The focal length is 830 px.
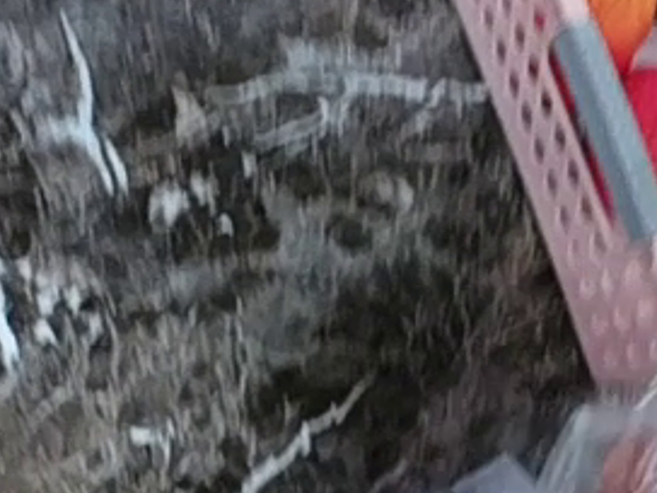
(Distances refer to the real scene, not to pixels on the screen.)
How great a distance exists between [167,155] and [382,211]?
8.6 centimetres

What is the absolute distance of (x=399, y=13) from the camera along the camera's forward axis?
347 mm

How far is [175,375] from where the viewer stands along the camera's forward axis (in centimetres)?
28.5

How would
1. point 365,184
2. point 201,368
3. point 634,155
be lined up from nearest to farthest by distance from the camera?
point 634,155, point 201,368, point 365,184

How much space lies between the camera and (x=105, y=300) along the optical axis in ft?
0.93

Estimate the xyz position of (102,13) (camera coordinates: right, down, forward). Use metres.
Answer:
(-0.087, -0.089, 0.303)

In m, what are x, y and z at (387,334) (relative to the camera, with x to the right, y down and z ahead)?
(0.022, 0.034, 0.314)

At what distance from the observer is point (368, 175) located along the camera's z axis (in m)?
0.33

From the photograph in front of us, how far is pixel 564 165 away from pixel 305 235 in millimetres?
104

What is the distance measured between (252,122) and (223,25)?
0.04 m

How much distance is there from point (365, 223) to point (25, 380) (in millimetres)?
140

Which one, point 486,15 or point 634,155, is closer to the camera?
point 634,155

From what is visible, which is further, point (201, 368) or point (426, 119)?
point (426, 119)

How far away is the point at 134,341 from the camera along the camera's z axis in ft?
0.93

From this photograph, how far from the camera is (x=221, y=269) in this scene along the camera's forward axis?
0.30 metres

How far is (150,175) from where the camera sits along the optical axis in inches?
11.67

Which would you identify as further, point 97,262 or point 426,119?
point 426,119

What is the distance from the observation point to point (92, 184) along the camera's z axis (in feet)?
0.95

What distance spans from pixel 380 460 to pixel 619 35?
19.6 centimetres

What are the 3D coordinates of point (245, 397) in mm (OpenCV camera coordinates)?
(-30, 53, 291)

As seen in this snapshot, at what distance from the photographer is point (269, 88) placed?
319mm

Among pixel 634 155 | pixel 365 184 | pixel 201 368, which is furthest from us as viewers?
pixel 365 184

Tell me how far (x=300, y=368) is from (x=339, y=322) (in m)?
0.02
